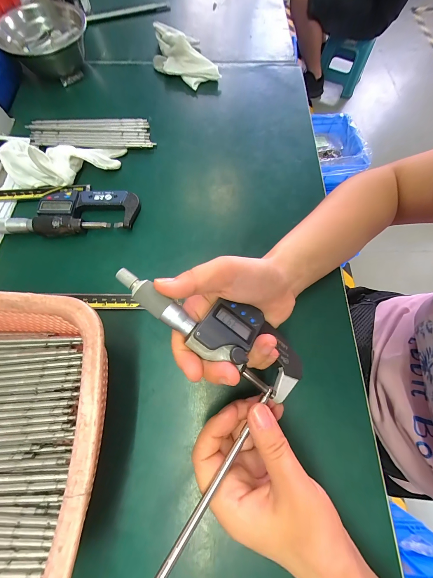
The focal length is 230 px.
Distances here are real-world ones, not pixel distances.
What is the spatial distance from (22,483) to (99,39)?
662 mm

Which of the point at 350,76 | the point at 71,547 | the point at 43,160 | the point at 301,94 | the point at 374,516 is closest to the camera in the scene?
the point at 71,547

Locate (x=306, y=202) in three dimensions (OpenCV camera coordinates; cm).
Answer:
(11.5, -11.1, 29.0)

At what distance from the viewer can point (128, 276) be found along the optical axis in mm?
171

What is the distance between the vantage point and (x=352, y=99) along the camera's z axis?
1.374 meters

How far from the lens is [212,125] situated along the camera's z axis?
330mm

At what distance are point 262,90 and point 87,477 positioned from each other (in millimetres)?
491

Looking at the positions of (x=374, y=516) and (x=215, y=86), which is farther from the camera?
(x=215, y=86)

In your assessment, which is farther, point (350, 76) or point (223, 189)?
point (350, 76)

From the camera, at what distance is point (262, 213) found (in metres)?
0.288

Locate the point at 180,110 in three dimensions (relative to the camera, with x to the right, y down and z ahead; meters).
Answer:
(-0.052, -0.259, 0.331)

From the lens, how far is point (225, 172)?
0.312 metres

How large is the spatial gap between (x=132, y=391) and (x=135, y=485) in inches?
2.92

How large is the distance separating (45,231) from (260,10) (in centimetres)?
49.0

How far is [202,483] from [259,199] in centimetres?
28.4

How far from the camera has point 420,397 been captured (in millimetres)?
251

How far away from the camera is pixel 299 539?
0.134 m

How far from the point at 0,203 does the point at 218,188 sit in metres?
0.268

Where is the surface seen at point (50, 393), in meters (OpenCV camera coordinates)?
(-0.144, 0.091, 0.208)

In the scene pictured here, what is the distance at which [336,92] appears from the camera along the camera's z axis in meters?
1.378

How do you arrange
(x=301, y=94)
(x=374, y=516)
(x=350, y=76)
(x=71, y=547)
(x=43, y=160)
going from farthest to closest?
(x=350, y=76), (x=301, y=94), (x=43, y=160), (x=374, y=516), (x=71, y=547)

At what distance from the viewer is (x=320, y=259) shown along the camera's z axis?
0.211 metres

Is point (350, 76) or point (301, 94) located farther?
point (350, 76)
